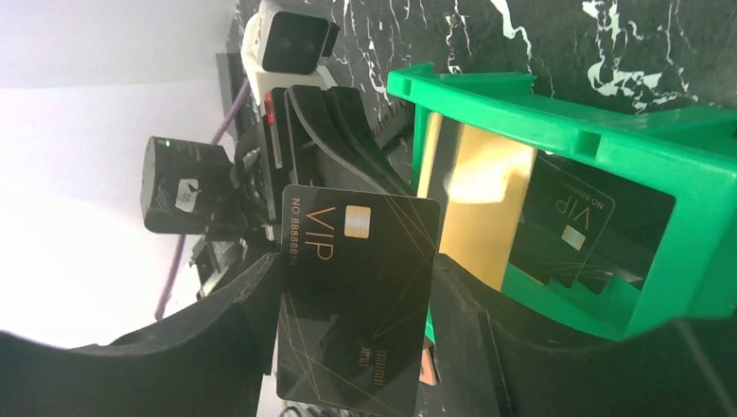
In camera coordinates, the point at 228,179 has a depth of 30.8 cm.
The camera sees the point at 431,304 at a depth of 14.0 cm.
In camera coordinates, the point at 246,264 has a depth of 33.3 cm.
